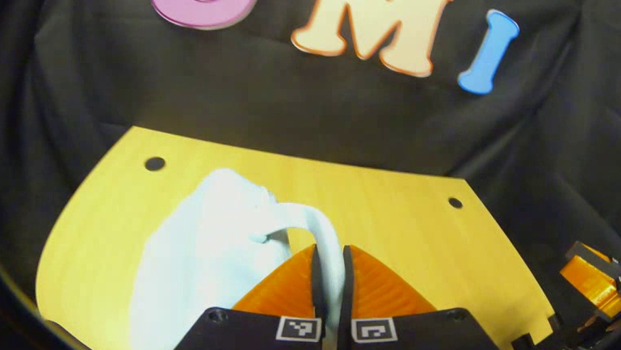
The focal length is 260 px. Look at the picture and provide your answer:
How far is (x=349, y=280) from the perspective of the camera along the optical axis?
10.9 cm

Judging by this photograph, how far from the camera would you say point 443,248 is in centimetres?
55.5

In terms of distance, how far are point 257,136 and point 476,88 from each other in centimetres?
65.9

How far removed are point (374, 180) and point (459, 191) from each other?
0.319 meters

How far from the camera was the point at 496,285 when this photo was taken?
462 millimetres

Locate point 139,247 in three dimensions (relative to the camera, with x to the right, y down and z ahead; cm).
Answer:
(-31.3, 16.3, 38.1)

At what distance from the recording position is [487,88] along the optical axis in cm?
60.9

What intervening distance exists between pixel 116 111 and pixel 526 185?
5.428ft

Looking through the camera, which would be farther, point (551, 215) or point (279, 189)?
point (551, 215)

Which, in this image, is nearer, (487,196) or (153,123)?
(153,123)

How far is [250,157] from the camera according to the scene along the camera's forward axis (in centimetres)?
67.6

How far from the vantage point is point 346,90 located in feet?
1.930

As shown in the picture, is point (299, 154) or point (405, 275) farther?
point (299, 154)

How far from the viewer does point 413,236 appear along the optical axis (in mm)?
573

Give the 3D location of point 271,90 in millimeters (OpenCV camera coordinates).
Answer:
(-96, -226, 579)

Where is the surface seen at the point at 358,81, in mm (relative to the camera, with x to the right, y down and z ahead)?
(112, -253, 572)

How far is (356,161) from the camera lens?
0.757 meters

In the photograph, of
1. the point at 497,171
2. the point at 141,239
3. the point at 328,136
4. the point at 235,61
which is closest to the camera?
the point at 141,239

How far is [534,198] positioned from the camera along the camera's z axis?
2.850ft

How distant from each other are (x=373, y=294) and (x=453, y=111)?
0.735m

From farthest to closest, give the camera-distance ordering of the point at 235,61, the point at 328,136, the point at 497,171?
1. the point at 497,171
2. the point at 328,136
3. the point at 235,61

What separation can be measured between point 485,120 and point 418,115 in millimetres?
275

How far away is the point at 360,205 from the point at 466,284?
347 millimetres
